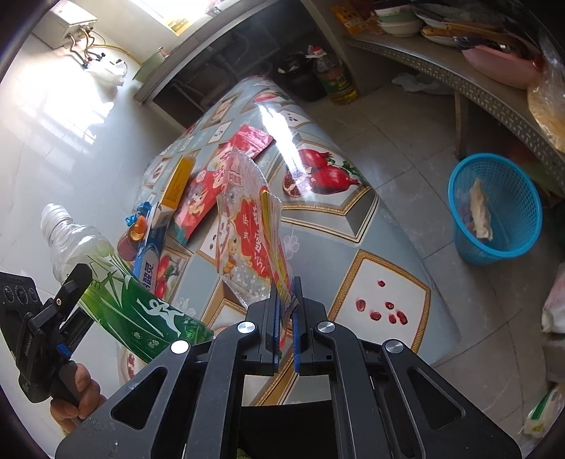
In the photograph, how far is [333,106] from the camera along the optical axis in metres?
1.020

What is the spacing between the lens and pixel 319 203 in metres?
0.191

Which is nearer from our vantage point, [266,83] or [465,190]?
[465,190]

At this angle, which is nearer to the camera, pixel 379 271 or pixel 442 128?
pixel 379 271

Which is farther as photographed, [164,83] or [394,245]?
[164,83]

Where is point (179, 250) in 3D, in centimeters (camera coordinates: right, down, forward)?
(-17.2, 2.8, 30.9)

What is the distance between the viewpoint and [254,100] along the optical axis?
0.403 meters

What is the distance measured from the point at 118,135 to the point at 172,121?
459 millimetres

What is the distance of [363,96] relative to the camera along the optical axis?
3.044 ft

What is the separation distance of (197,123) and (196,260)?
56.8 centimetres

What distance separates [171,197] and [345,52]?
97.5 cm

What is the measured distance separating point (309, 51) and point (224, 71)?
27.20 inches

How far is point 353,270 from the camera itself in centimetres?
14.8

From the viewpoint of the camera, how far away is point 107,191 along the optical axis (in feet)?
1.784

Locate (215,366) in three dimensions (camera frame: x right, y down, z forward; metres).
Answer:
(-0.024, 0.043, 0.057)

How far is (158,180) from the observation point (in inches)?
22.12

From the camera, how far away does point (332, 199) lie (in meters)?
0.189

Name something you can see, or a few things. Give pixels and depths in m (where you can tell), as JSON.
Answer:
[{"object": "blue basket", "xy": [494, 208]}, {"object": "crinkled snack wrapper", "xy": [248, 229], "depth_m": 0.149}]
